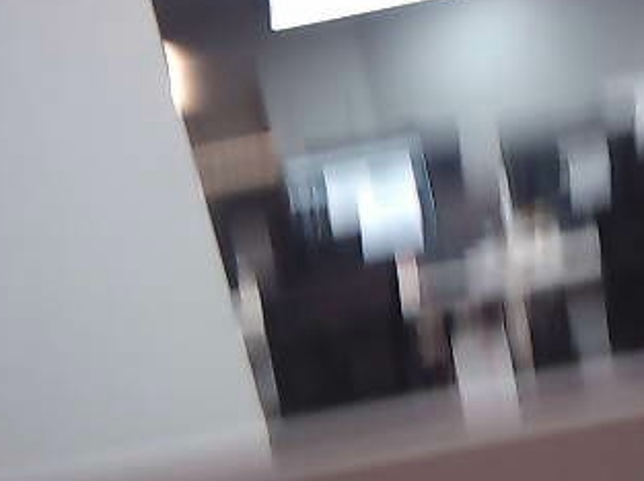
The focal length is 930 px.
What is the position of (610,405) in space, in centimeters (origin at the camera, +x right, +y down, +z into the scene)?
(16.4, 9.4, 51.5)

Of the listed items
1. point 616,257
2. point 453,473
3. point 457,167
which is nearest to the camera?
point 453,473

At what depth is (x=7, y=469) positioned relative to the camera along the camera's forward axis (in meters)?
2.083

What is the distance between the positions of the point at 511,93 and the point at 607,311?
3.343 feet

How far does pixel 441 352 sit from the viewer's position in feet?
10.180

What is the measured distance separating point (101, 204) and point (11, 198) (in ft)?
0.575

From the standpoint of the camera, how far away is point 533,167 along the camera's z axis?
3535mm

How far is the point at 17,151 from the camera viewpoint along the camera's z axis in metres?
2.077

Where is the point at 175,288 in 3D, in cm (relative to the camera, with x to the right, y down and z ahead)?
(-32.1, 11.0, 214.1)

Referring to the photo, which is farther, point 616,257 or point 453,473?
point 616,257

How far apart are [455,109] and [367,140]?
1.232 ft

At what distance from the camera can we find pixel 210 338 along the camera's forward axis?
2159 mm

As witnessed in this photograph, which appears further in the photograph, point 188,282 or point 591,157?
point 591,157

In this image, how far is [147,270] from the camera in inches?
83.80

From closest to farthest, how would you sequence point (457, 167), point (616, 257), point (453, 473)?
point (453, 473) < point (616, 257) < point (457, 167)

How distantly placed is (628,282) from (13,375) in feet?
6.806

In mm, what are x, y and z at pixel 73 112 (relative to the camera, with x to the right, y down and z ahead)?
(-515, -264, 2097)

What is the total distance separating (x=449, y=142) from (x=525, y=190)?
1.389 ft

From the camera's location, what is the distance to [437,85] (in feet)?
12.419

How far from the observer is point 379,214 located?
3570mm

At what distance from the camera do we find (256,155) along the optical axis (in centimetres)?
384.5

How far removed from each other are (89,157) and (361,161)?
5.746ft

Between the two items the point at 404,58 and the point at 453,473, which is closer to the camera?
the point at 453,473
